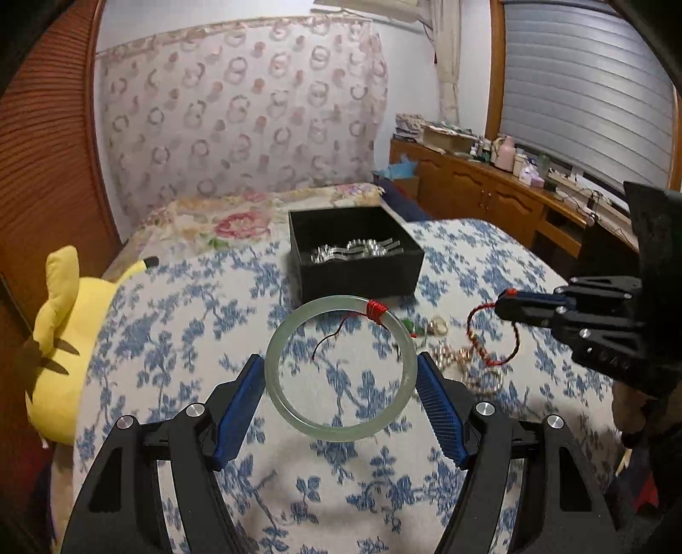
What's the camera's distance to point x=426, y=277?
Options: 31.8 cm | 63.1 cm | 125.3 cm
31.8 cm
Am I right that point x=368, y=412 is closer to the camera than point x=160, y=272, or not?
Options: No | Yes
Yes
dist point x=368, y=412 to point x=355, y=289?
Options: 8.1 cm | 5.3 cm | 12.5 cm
12.5 cm
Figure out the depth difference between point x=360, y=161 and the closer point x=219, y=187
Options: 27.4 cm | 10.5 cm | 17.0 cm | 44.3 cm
27.4 cm
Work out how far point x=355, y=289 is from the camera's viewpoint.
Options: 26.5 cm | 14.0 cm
26.5 cm
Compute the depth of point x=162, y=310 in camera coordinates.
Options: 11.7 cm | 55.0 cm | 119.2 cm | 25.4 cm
25.4 cm
